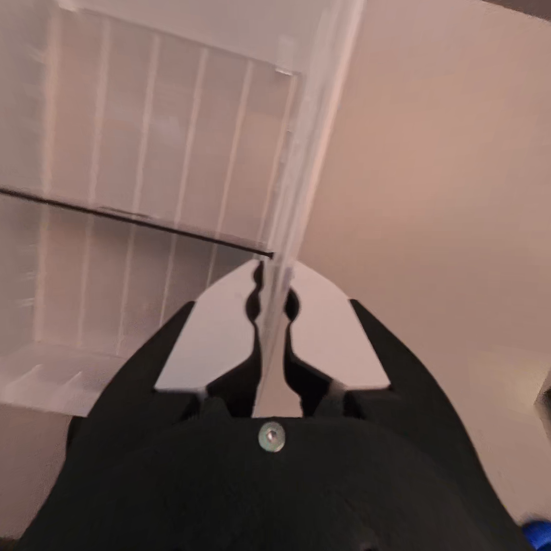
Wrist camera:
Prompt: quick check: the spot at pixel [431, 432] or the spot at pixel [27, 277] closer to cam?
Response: The spot at pixel [431, 432].

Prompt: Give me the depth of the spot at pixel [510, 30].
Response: 0.173 metres.

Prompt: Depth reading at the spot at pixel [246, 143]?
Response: 0.183 metres.

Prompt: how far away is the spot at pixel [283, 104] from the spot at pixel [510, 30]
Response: 0.177 metres.

